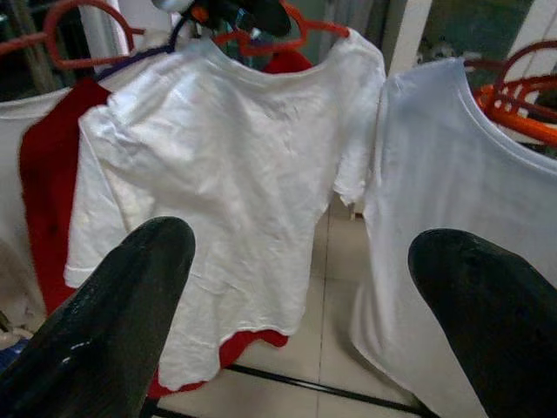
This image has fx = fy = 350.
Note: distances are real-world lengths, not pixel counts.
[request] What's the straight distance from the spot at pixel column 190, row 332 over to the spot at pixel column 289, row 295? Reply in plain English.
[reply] Approximately 17.1 cm.
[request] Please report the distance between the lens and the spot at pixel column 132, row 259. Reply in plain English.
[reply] That's 7.4 cm.
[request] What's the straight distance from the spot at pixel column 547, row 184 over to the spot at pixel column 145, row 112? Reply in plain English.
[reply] I'd say 38.3 cm.
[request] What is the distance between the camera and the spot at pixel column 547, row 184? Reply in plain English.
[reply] 33.6 cm or so.
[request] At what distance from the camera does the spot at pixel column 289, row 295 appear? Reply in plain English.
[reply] It's roughly 59.9 cm from the lens.
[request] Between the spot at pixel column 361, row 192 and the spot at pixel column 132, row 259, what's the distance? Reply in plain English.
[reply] I'd say 52.6 cm.
